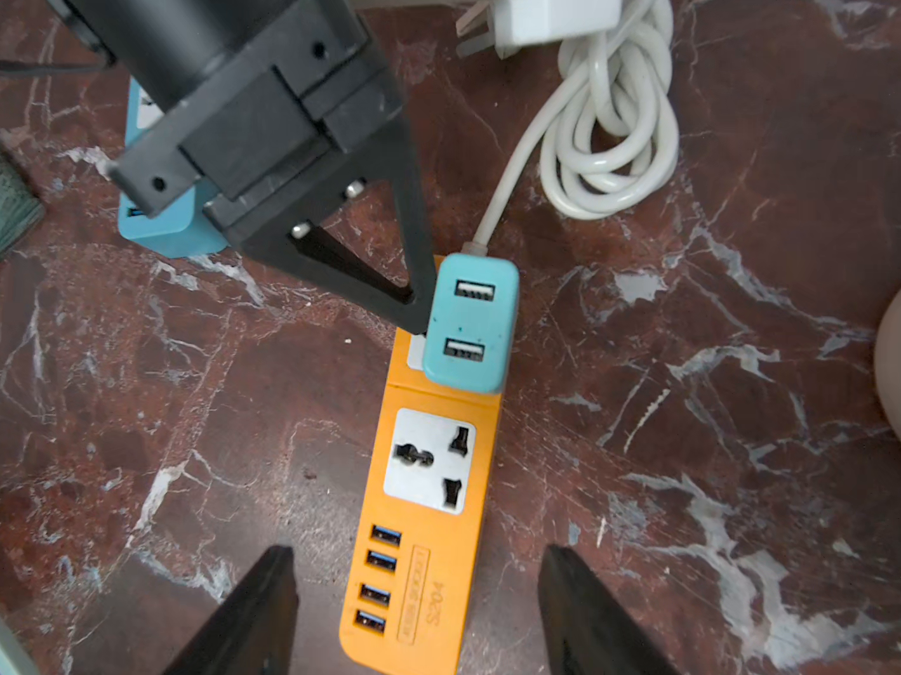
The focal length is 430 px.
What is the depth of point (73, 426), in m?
0.258
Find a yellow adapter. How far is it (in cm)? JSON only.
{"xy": [424, 500], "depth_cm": 17.3}
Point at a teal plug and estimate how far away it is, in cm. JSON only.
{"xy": [470, 331], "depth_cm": 13.4}
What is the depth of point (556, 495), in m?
0.191
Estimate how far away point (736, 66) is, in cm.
20.1
